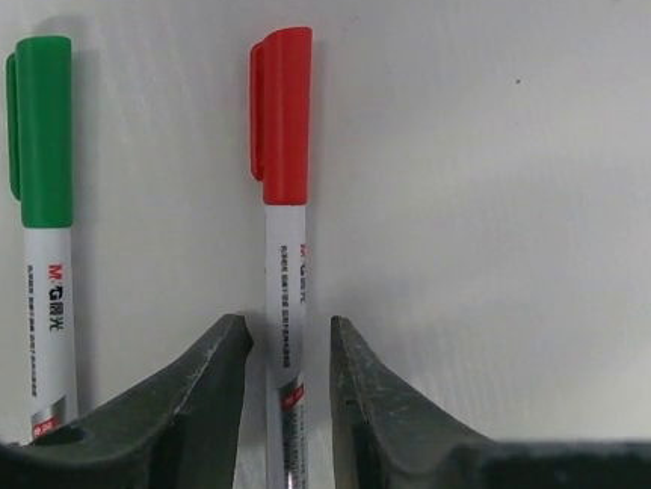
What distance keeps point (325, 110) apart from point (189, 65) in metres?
0.035

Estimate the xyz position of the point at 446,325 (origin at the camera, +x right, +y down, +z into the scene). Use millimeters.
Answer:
(33, 22, 163)

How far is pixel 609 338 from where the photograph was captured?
6.93 inches

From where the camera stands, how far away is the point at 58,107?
129mm

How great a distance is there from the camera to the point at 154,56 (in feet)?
0.456

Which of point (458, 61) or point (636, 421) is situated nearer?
point (458, 61)

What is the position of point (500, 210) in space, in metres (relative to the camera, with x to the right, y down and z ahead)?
(0.048, -0.009, 0.164)

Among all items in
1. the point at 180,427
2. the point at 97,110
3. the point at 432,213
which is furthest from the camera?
the point at 432,213

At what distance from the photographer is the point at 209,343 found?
11.8cm

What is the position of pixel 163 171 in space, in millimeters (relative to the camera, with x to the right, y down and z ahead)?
(-39, -18, 142)

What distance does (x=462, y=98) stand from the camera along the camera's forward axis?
0.519 feet

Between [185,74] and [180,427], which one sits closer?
[180,427]

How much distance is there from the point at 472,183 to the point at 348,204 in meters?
0.035

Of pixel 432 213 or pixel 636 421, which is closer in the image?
pixel 432 213

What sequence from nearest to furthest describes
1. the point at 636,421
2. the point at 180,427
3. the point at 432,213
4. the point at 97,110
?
the point at 180,427
the point at 97,110
the point at 432,213
the point at 636,421

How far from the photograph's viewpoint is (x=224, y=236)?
0.147 metres

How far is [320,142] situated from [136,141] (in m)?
0.045

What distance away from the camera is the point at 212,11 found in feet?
0.463

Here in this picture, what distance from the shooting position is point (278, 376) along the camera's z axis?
14.5 centimetres

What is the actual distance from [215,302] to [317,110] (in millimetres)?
55

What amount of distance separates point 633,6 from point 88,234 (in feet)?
0.521

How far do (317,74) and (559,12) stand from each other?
70 millimetres

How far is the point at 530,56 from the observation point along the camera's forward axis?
0.161 meters
